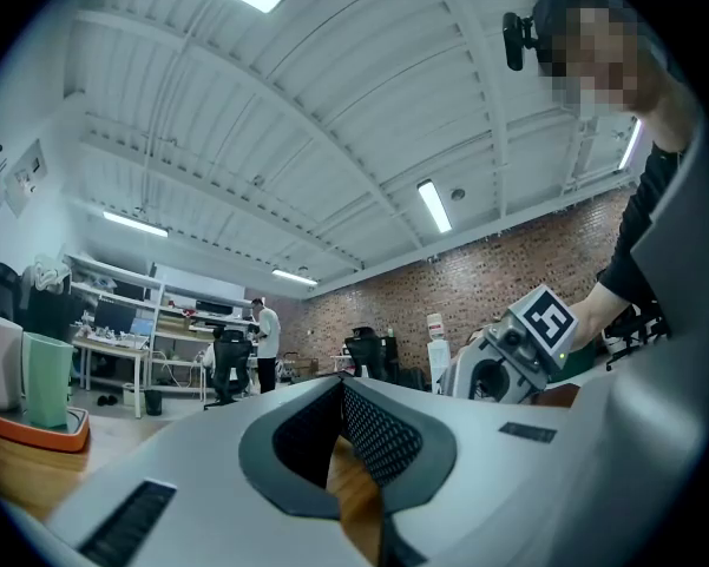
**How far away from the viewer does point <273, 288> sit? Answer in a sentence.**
Seen from the camera, point <273, 288> lies at a depth of 4.422 m.

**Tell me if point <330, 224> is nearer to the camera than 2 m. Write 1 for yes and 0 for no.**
0

